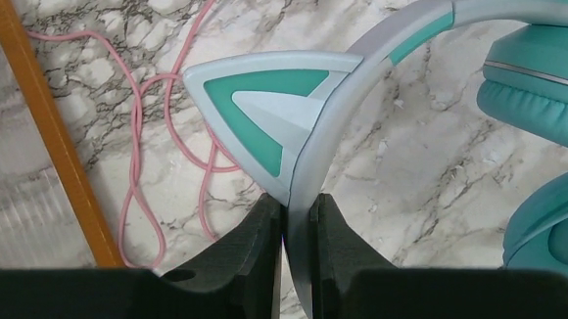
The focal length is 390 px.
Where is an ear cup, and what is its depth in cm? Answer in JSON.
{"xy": [555, 79], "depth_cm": 12.3}
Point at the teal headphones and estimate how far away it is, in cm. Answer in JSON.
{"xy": [279, 109], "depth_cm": 11.6}
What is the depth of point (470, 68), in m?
0.326
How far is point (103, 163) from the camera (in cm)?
34.7
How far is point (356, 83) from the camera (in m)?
0.114
